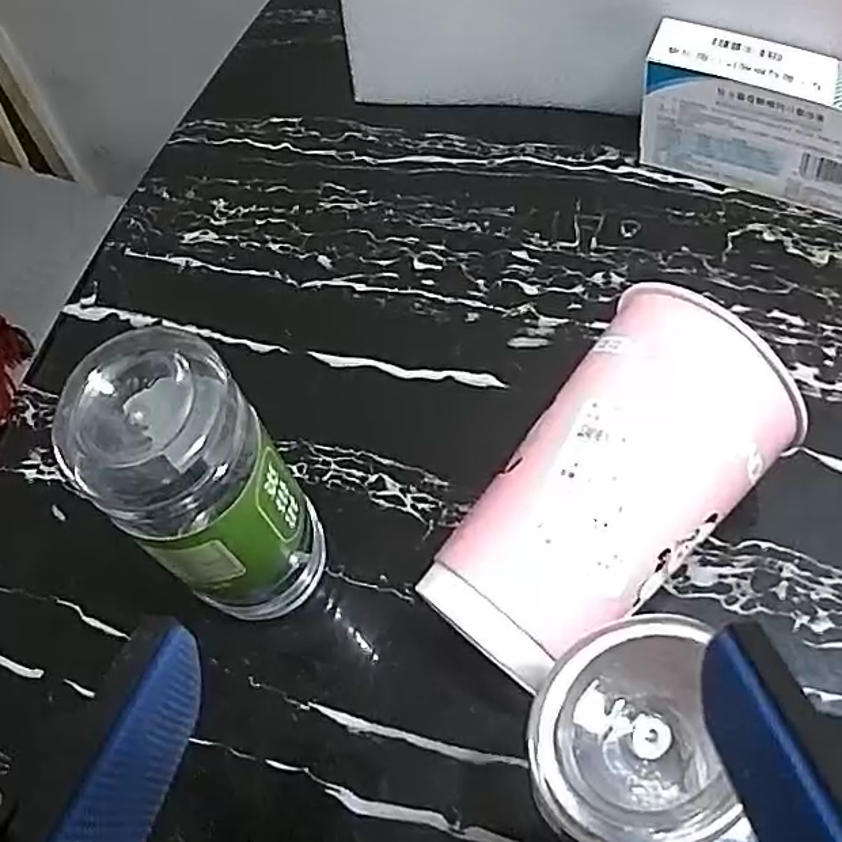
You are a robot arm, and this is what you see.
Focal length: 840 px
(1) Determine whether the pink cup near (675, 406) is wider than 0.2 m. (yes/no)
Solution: no
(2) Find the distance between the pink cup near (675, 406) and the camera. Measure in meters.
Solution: About 0.277 m from the camera.
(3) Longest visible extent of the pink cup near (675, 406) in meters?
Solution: About 0.142 m.
